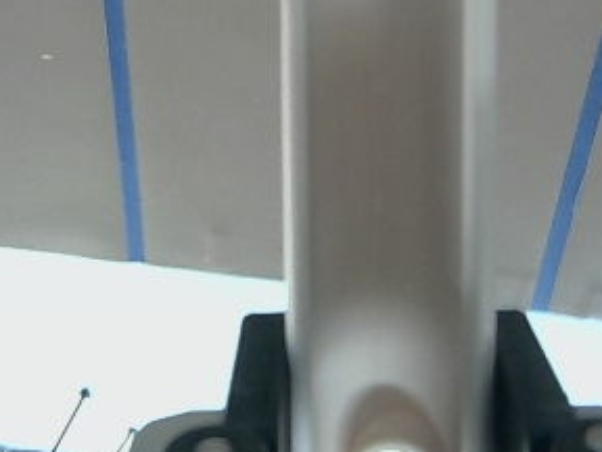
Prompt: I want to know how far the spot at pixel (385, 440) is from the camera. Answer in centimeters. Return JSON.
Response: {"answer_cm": 14.3}

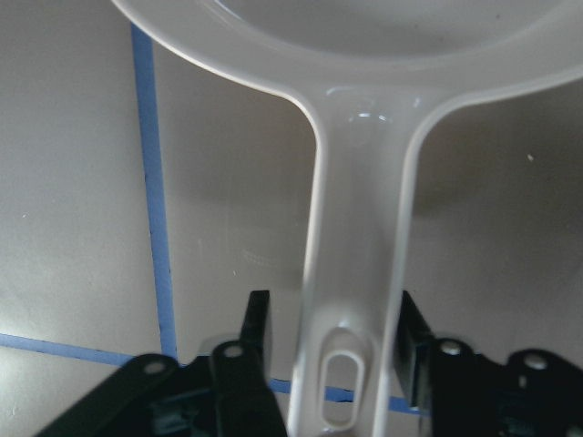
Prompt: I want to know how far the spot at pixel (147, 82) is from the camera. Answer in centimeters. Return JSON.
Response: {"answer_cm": 19.8}

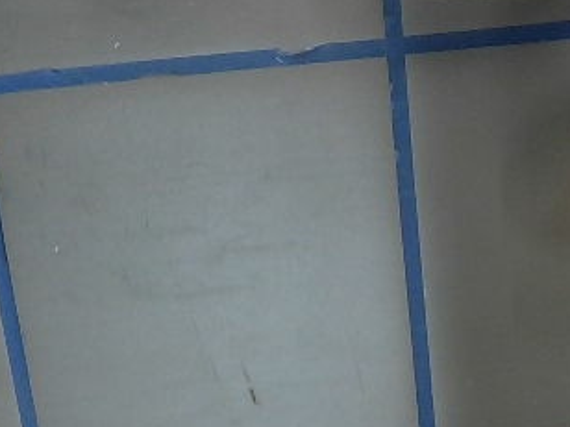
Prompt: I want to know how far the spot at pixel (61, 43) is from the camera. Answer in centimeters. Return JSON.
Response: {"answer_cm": 50.0}

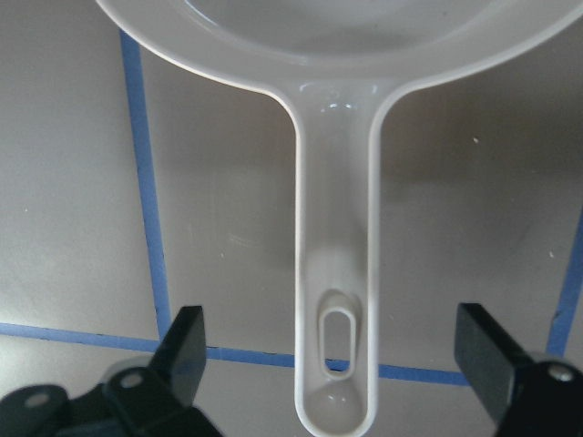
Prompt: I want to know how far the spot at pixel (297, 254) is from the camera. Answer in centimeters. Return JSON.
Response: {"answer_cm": 16.8}

